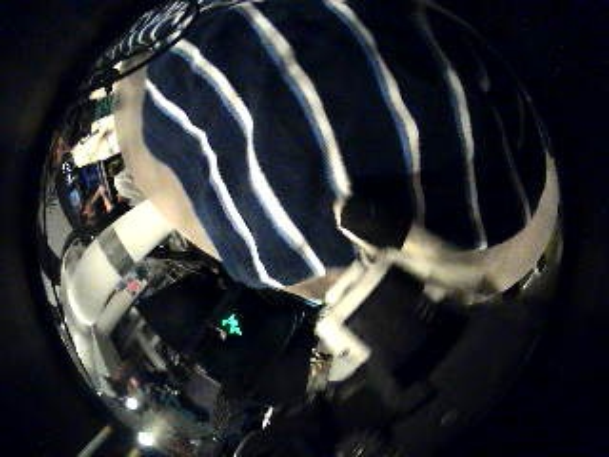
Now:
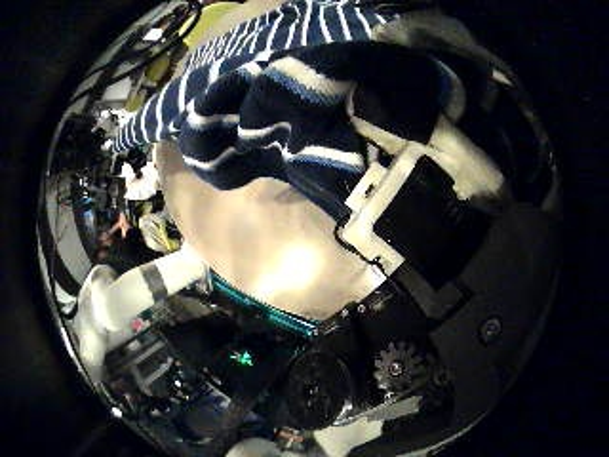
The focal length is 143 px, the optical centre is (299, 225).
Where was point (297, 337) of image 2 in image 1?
[291, 299]
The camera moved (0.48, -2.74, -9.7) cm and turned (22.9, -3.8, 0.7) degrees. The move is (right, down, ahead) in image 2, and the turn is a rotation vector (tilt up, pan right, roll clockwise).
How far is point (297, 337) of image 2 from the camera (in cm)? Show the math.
In image 1: (291, 299)
Lens distortion: too large to triangulate
Depth ≈ 28.1 cm
